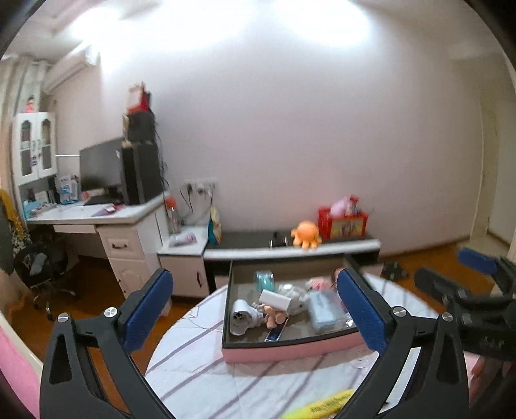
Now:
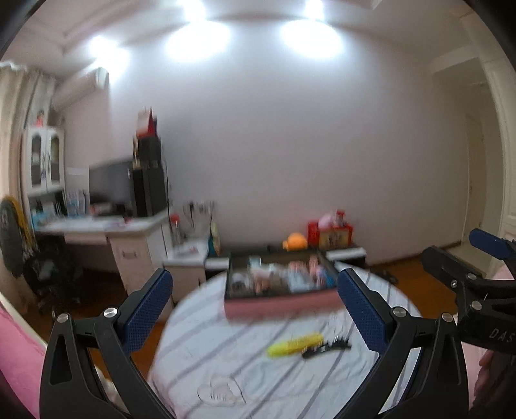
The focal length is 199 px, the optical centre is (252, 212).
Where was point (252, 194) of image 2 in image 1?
[257, 176]
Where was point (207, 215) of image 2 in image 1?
[207, 199]
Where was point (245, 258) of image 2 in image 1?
[250, 270]
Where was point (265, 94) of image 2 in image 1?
[273, 65]
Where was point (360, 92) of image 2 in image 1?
[377, 70]
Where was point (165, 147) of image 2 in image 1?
[160, 124]
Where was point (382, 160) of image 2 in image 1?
[399, 144]
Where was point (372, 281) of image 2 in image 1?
[409, 301]
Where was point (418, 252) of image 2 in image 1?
[429, 245]
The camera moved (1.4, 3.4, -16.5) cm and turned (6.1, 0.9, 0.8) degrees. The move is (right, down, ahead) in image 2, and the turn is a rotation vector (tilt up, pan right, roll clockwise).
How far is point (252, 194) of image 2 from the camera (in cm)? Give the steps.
Same point in image 1: (257, 176)
Lens distortion: small
Corrected for the turn = (257, 176) rotated by (-6.1, -0.9, -0.8) degrees = (253, 198)
Disparity in y = 198 - 194 = 4 px, too small to triangulate
Depth: about 154.1 cm
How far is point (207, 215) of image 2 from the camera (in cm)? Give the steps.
Same point in image 1: (207, 199)
Lens distortion: small
Corrected for the turn = (207, 199) rotated by (-6.1, -0.9, -0.8) degrees = (204, 221)
Disparity in y = 221 - 215 = 6 px, too small to triangulate
Depth: about 154.4 cm
